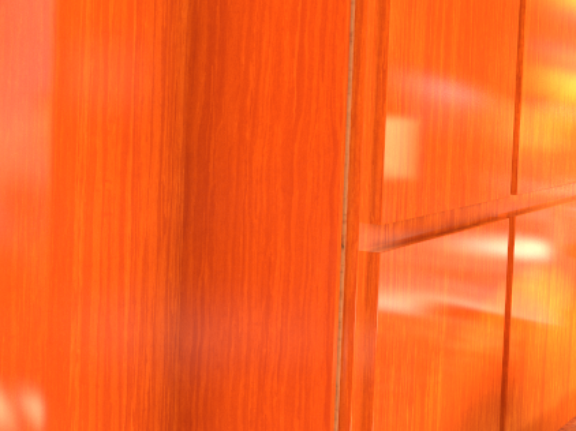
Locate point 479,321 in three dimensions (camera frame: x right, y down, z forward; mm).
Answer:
(422, 232, 2714)

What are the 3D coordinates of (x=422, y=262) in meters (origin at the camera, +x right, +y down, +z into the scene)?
(0.26, 0.09, 2.38)

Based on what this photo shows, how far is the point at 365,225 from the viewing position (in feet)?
7.12

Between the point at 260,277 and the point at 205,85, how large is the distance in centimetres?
37

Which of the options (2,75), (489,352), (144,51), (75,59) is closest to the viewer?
(2,75)

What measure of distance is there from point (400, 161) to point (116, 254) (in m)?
0.55

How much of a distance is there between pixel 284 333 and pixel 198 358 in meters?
0.19

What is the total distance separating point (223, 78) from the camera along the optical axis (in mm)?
2218

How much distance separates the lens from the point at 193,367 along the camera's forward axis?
2299 mm

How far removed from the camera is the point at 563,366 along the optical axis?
3379mm

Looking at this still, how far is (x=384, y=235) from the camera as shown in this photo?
2253mm

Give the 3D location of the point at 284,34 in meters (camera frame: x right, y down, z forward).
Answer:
(-0.01, -0.32, 2.15)

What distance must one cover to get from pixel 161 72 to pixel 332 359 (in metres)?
0.60

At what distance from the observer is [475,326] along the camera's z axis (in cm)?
269

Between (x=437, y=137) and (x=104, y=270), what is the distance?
73 cm

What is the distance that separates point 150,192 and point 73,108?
28 cm

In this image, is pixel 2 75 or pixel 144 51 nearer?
pixel 2 75

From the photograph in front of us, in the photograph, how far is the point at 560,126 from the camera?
3.17m

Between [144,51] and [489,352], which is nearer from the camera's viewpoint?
[144,51]

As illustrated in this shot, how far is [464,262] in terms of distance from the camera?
8.51ft

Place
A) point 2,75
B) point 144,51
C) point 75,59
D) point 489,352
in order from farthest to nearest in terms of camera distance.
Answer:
point 489,352, point 144,51, point 75,59, point 2,75

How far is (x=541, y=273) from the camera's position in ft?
10.2

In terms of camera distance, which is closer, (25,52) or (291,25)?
(25,52)
